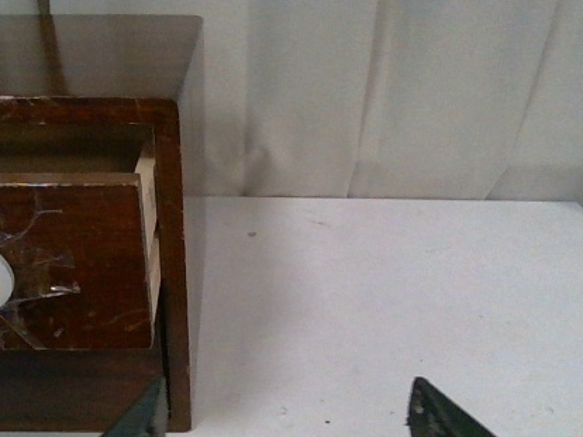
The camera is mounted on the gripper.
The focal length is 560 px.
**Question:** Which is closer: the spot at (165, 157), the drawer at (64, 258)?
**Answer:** The drawer at (64, 258).

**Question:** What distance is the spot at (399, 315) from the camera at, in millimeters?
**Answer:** About 483 mm.

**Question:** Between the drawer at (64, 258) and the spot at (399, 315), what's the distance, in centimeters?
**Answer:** About 33.2 cm.

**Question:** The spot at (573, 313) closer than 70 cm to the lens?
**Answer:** Yes.

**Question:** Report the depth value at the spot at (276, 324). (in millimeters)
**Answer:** About 458 mm.

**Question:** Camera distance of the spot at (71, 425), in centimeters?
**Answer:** About 32.6 cm.

